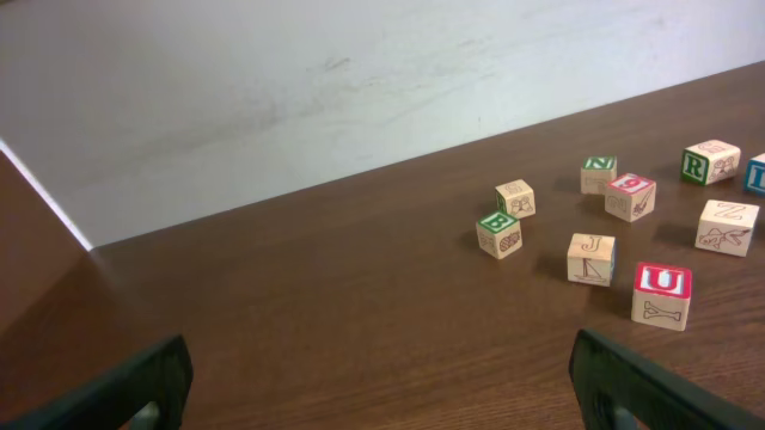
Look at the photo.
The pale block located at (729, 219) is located 32.7 centimeters from the end effector's fingertips.
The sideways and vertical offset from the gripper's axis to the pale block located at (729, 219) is 26.1 centimeters right and 5.7 centimeters down.
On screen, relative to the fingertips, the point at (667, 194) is higher.
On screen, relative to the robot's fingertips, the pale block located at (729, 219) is higher.
